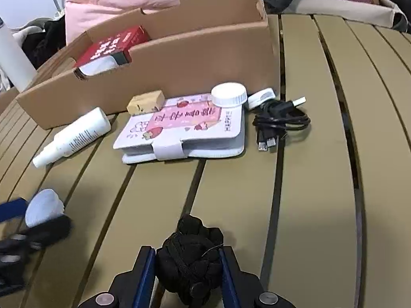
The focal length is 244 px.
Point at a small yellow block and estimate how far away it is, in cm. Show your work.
Location: (146, 102)
Opposite edges: (126, 107), (165, 99)
Span in pixels = √((165 - 126)² + (107 - 99)²) = 40 px
True span ≈ 3.7 cm
Depth = focal length · true span / span in pixels = 244 · 3.7 / 40 = 22.6 cm
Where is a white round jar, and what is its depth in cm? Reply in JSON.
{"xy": [229, 95], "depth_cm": 18.1}
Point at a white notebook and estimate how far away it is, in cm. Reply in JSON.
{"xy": [186, 131], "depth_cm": 17.6}
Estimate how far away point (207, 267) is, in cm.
10.3
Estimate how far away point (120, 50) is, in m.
0.29
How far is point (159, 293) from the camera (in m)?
0.14
